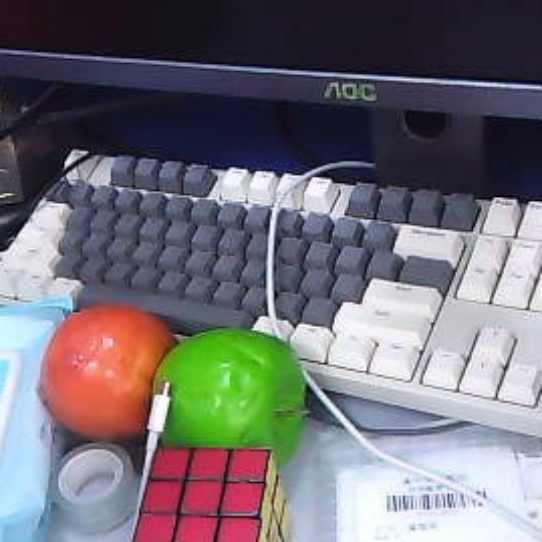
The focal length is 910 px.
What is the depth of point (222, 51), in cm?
41.8
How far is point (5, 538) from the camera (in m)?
0.445
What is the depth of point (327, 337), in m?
0.498
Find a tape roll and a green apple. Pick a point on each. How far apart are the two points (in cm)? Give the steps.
Tape roll: pixel (93, 498), depth ≈ 48.2 cm
Green apple: pixel (238, 381), depth ≈ 44.1 cm
Gap in the image plane ≈ 9.7 cm
Depth gap = 48.2 - 44.1 = 4.1 cm
Total distance = √(gap in the image plane² + depth gap²) = √(9.7² + 4.1²) = 10.5 cm
